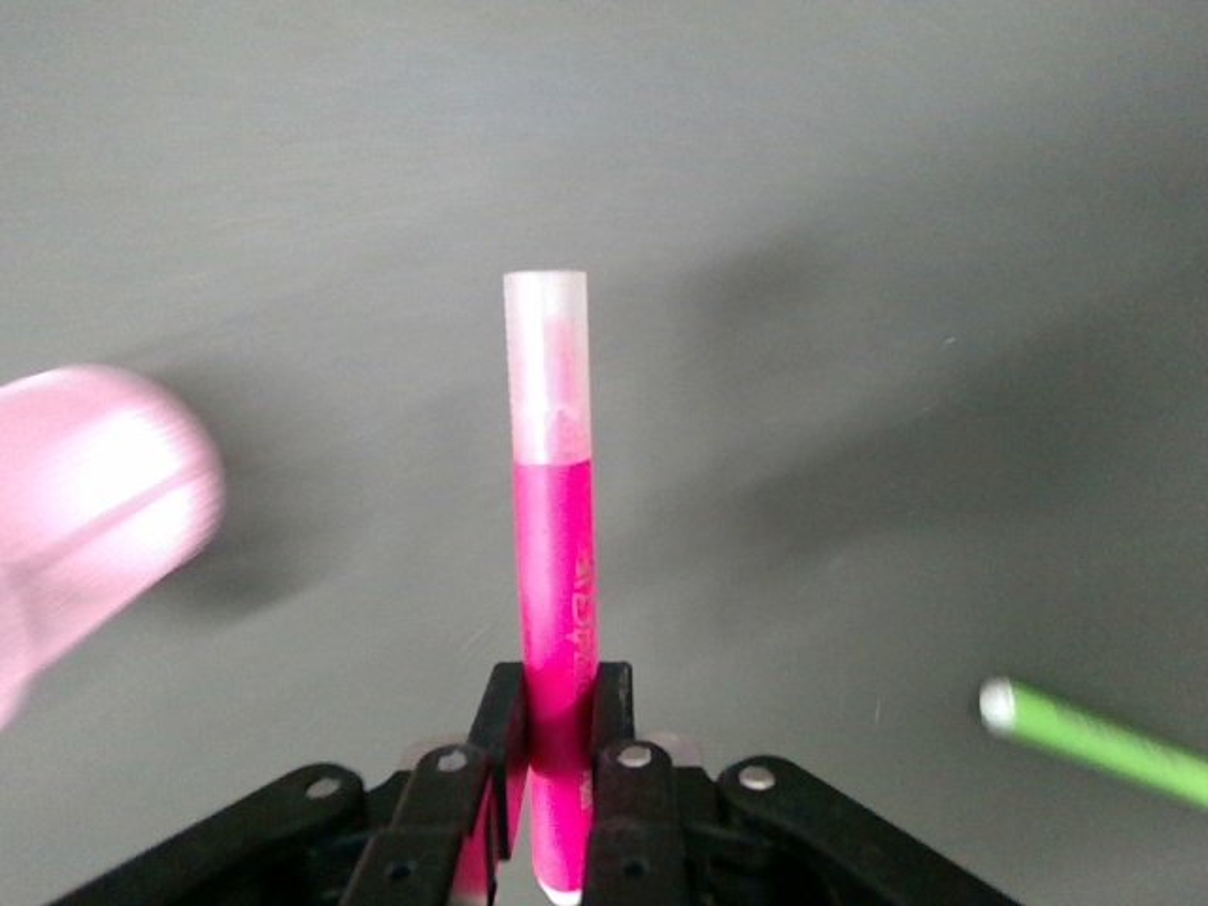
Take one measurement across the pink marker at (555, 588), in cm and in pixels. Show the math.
Physical size ≈ 1.5 cm
Edges: (517, 590), (594, 586)
Size in pixels = √((594 − 517)² + (590 − 586)²) = 77 px
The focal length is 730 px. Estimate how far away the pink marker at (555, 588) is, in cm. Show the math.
Depth = focal length × physical size / size in pixels = 730 × 1.5 / 77 = 14.2 cm
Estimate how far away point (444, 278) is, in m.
0.235
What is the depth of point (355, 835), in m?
0.108
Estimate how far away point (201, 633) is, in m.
0.281
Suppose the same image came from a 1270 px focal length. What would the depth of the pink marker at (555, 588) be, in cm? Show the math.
Depth = focal length × physical size / size in pixels = 1270 × 1.5 / 77 = 24.7 cm
